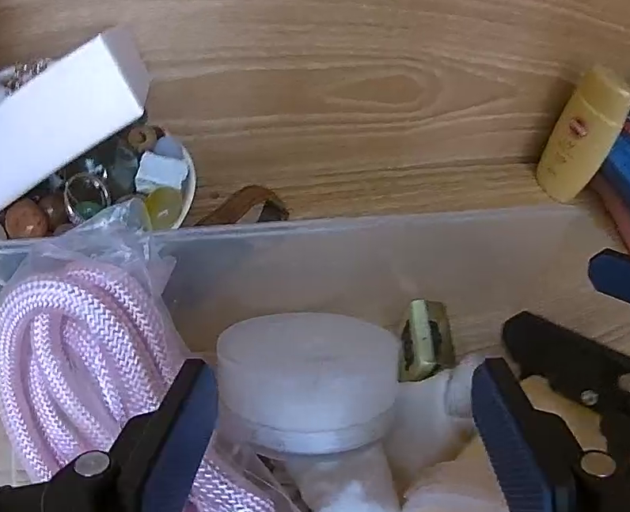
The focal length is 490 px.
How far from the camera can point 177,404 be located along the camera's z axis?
0.10m

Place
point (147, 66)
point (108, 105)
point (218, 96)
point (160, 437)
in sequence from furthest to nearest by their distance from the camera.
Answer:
point (218, 96)
point (147, 66)
point (108, 105)
point (160, 437)

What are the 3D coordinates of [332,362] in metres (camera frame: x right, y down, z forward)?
(0.005, 0.034, 0.152)

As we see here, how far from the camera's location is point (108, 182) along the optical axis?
0.18 m

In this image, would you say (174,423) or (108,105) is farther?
(108,105)

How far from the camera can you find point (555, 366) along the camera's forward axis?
13.0cm

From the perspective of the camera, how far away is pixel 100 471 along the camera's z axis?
2.92 inches

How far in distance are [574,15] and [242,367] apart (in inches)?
11.67

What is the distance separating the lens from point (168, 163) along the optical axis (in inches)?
7.78

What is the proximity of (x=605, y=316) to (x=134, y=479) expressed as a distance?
0.920 ft

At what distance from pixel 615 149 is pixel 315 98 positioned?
215 mm

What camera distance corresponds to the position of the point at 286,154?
0.28 meters

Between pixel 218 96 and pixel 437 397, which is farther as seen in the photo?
pixel 218 96

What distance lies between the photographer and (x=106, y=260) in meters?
0.13

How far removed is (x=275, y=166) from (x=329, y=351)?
0.16 metres

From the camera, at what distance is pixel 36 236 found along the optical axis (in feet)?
0.53

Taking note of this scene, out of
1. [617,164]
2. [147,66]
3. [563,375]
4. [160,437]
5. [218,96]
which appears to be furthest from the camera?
[617,164]

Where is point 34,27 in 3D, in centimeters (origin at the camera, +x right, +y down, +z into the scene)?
(-13.1, -10.3, 17.9)

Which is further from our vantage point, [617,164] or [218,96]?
[617,164]

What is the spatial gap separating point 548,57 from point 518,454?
0.29 meters

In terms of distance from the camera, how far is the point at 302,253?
0.17 metres

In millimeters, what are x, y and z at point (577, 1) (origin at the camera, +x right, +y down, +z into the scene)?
(170, -167, 253)

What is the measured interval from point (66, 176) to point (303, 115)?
140 millimetres
